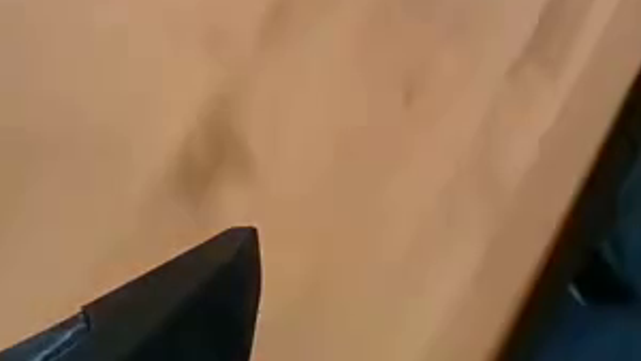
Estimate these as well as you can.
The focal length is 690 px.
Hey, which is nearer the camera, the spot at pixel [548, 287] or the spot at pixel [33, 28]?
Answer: the spot at pixel [33, 28]
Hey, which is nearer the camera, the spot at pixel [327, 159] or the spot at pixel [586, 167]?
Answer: the spot at pixel [327, 159]
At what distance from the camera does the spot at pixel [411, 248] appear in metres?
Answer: about 0.409 m
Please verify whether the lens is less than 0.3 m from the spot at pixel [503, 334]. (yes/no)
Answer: no
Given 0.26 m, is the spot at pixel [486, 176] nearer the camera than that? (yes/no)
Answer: no
